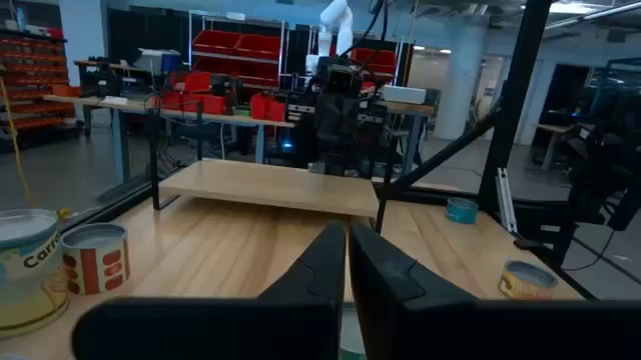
In the wrist camera view, aligning the jaws with the can at (34, 298) takes a move of 28 centimeters left and 15 centimeters down.
